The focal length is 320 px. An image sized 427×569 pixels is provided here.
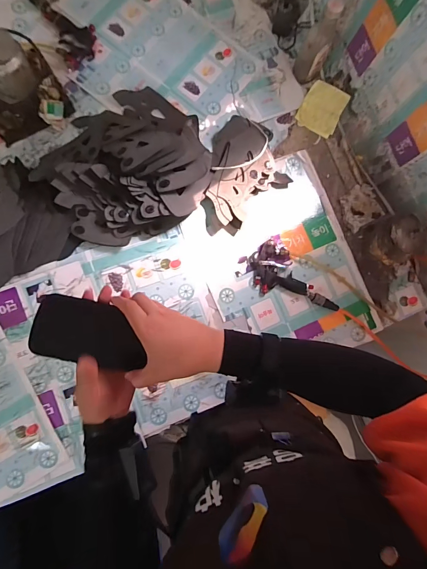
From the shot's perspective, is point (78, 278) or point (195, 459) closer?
point (195, 459)

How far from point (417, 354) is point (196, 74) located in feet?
3.470

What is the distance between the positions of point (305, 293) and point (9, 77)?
0.862 m

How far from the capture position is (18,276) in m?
0.763

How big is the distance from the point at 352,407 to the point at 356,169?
734 mm

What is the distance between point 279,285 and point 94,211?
50.2 cm

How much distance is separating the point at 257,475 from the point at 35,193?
2.411 ft

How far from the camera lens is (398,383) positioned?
385mm

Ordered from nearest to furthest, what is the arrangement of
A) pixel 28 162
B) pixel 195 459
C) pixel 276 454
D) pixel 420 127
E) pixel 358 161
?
pixel 276 454 → pixel 195 459 → pixel 420 127 → pixel 28 162 → pixel 358 161

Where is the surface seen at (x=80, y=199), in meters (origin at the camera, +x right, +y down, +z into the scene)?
(-0.320, -0.204, 0.759)

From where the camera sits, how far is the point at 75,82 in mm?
851

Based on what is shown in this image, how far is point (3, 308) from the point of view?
2.461 ft

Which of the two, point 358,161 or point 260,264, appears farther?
point 358,161

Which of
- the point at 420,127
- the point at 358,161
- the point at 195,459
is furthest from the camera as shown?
the point at 358,161

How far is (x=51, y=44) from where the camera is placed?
840mm

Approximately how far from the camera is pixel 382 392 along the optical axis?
0.391 meters

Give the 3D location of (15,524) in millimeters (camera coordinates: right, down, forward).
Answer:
(-757, 917, 1211)

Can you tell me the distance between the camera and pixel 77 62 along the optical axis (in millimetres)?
850

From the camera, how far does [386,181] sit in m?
0.876

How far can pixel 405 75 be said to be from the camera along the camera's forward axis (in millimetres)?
724

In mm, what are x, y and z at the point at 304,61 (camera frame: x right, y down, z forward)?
(248, -605, 859)

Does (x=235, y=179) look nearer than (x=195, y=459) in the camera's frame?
No

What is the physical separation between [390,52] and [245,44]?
0.397 metres
